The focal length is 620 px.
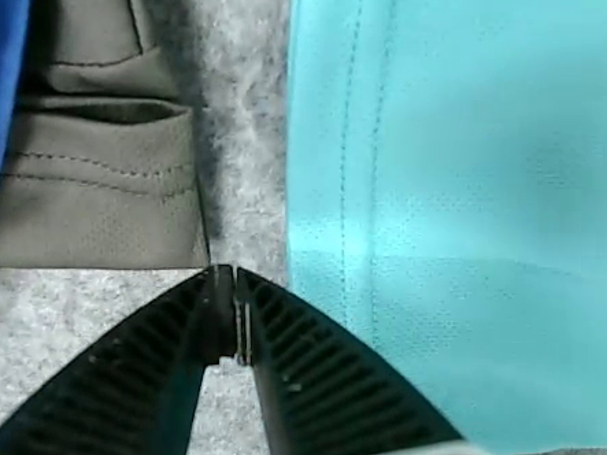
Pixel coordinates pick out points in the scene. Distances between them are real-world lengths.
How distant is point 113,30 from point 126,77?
0.010 m

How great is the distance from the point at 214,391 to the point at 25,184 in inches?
3.08

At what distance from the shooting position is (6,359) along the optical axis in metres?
0.168

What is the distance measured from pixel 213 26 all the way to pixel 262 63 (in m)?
0.013

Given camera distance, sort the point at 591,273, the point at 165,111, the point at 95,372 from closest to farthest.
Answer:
the point at 95,372, the point at 165,111, the point at 591,273

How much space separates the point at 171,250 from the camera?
143 mm

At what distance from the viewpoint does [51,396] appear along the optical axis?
0.297ft

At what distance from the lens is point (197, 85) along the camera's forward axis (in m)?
0.133

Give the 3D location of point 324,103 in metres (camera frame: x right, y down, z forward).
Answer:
(0.004, -0.026, 0.130)

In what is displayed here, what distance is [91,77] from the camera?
11.6 centimetres

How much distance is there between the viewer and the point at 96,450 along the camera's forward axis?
0.082 metres

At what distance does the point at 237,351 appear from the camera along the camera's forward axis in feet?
0.402

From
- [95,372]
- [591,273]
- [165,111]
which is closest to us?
[95,372]

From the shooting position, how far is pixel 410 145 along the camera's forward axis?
13.4 centimetres

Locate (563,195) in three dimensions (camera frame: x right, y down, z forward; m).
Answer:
(0.057, -0.007, 0.142)

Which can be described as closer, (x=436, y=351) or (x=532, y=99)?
(x=532, y=99)

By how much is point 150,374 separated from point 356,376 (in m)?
0.032

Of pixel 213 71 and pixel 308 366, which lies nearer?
pixel 308 366

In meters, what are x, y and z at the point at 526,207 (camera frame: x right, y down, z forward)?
(0.049, -0.005, 0.143)

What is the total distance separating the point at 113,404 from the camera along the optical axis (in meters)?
0.090

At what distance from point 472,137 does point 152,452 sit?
0.293 feet

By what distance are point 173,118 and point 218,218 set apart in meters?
0.032

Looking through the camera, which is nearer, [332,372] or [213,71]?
[332,372]
